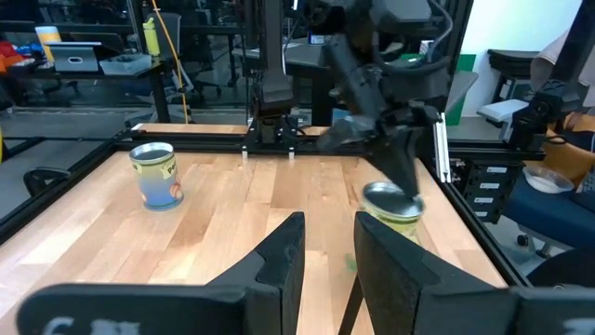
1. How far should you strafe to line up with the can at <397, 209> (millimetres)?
Maybe 94 mm right.
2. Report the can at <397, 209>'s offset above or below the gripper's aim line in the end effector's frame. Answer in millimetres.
It's 95 mm down.
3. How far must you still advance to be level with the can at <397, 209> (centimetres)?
About 19.5 cm, forward only.
